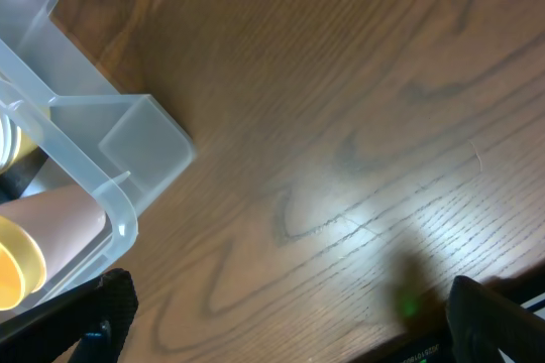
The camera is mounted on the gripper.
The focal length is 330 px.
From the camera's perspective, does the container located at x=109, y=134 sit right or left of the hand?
left
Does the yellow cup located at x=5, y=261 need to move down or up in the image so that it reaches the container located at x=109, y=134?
up
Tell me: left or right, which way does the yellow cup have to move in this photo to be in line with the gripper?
right
